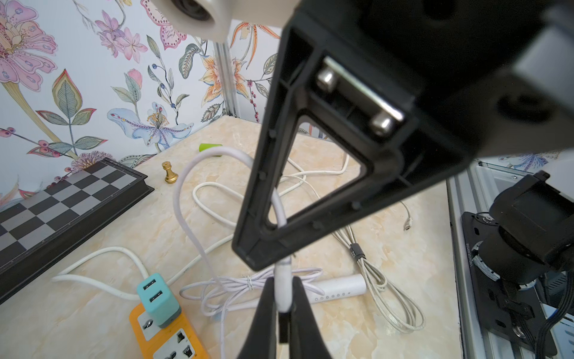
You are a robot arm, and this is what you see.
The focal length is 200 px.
<question>what is distance of the electric toothbrush near (341, 286) to the camera
Measure in cm.</question>
<answer>27.6 cm</answer>
<question>How should I move, left or right, to get my gripper in line with the electric toothbrush near (341, 286)?</question>
<answer>right</answer>
